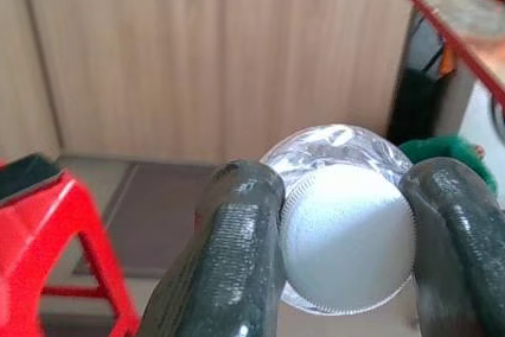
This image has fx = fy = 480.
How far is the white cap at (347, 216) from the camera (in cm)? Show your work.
Physical size ≈ 2.8 cm
Edges: (347, 165), (347, 312)
Size in pixels = 312 - 165 = 147 px
Distance from the camera = focal length × physical size / size in pixels = 480 × 2.8 / 147 = 9.1 cm
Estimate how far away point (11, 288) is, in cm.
54.6
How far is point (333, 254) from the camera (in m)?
0.090
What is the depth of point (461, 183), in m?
0.087
